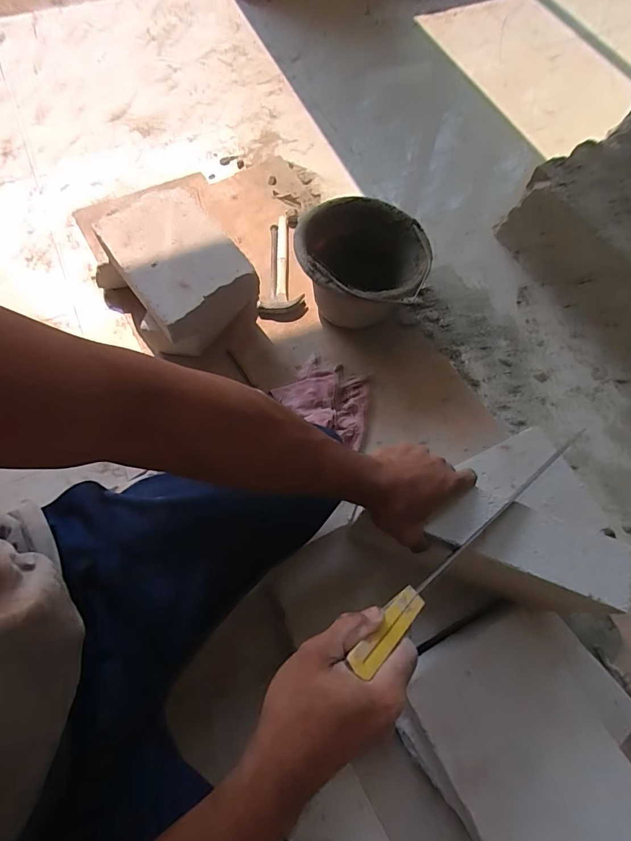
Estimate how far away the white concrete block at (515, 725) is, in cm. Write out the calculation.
Edge pixels: (397, 725), (630, 725)
Physical span ≈ 29.3 cm
Span in the image = 630 − 397 = 233 px
Focal length ≈ 420 px
Depth = focal length × physical span / span in the image = 420 × 29.3 / 233 = 52.8 cm
